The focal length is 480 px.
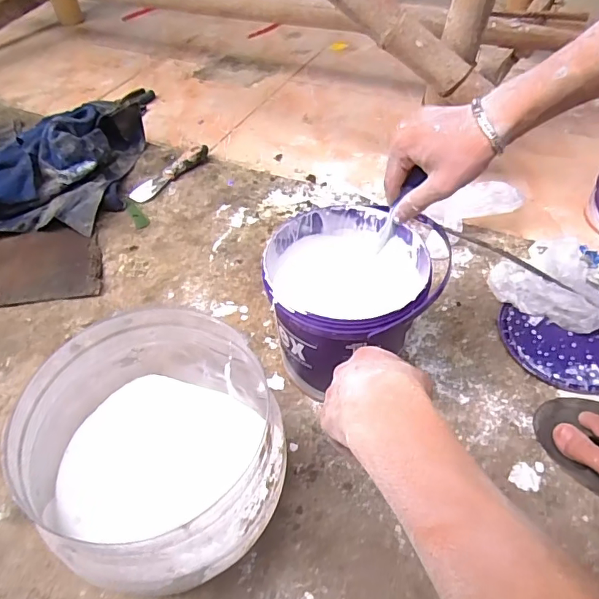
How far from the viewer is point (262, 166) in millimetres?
1010

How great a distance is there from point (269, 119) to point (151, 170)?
0.318 metres

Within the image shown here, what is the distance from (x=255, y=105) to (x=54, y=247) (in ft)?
2.049

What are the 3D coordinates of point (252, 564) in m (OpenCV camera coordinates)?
(-0.051, 0.287, 0.517)

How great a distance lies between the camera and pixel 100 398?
0.579 m

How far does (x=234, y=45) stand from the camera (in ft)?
4.889

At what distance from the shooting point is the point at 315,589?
48.6 centimetres

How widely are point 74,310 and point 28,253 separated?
0.580 feet

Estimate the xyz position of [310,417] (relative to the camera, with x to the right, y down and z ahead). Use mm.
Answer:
(15, 151, 611)

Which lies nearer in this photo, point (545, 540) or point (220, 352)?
point (545, 540)

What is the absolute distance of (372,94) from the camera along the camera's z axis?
1.207 meters

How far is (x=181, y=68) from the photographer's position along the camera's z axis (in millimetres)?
1357

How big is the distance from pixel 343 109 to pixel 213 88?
0.368 m

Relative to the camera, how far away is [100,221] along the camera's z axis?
2.927 ft

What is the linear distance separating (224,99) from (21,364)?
2.751ft

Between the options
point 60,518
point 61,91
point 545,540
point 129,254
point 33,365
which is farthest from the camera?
point 61,91

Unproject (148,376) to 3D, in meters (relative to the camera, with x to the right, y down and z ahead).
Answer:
(-0.188, 0.096, 0.595)

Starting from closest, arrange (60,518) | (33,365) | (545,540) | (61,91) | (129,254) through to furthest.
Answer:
(545,540), (60,518), (33,365), (129,254), (61,91)

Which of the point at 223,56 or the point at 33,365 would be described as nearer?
the point at 33,365

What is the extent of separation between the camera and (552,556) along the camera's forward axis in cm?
20.3

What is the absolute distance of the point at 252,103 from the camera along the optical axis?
120.9 cm

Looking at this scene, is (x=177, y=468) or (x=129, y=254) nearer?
(x=177, y=468)

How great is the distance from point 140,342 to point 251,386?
135mm
